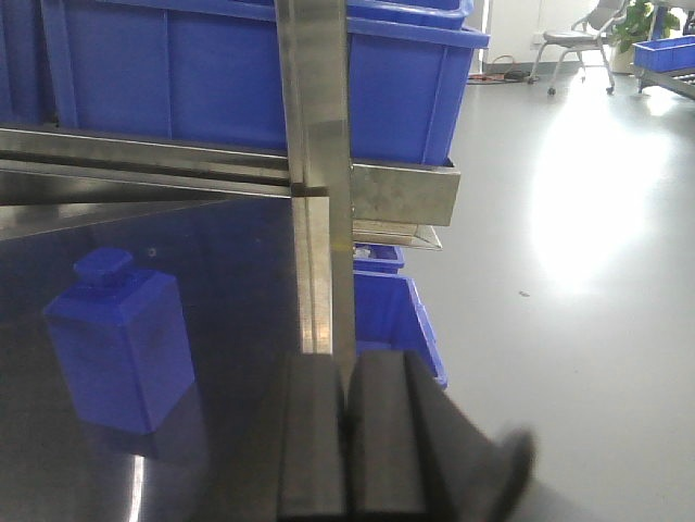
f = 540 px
When point 126,170 and point 632,407 are compared by distance to the camera, the closer is point 126,170.
In camera coordinates, point 672,361 has a depth of 142.3 cm.
Out of point 503,243 and point 616,444, closest to the camera is point 616,444.
